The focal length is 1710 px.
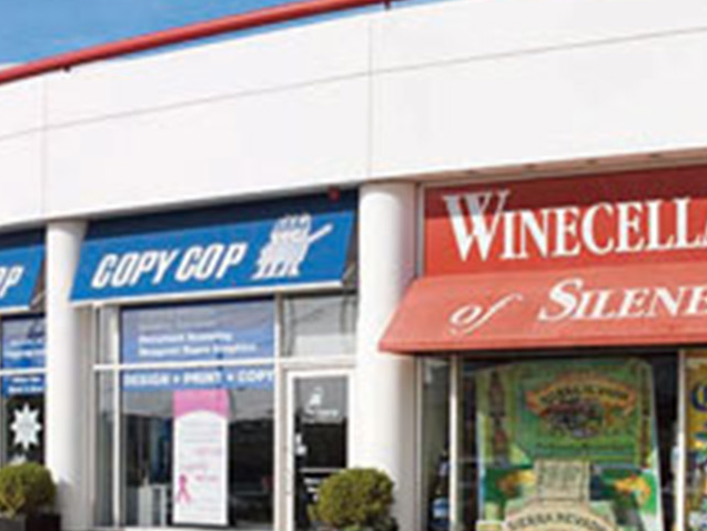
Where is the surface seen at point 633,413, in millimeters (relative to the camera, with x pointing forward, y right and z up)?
(17662, 2857, -1509)

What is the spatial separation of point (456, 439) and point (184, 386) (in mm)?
4047

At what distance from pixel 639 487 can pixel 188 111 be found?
7100 millimetres

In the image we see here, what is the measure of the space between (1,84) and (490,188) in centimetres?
802

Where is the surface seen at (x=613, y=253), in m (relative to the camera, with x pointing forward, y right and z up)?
(17.72, 2.68, 0.12)

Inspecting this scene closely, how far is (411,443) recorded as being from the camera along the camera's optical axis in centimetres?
1880

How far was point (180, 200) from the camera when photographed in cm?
2071

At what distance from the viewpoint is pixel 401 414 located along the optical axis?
18.7 m

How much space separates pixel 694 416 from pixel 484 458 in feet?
8.19

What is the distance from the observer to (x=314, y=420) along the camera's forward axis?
19879 mm

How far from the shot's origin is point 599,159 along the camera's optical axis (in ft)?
57.3

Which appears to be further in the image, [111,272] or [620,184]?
[111,272]

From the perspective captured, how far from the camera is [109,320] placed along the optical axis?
2206cm

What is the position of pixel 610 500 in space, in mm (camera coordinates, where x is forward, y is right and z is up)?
(17778, 2639, -2400)

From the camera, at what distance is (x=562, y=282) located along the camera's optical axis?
1768 centimetres

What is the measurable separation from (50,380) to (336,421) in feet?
14.6

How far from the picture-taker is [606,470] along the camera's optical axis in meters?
17.8

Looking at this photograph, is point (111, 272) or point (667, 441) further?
point (111, 272)

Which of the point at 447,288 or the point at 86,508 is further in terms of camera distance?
the point at 86,508

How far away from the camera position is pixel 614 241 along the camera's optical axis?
17.7 metres

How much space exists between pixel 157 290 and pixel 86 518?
3138 millimetres
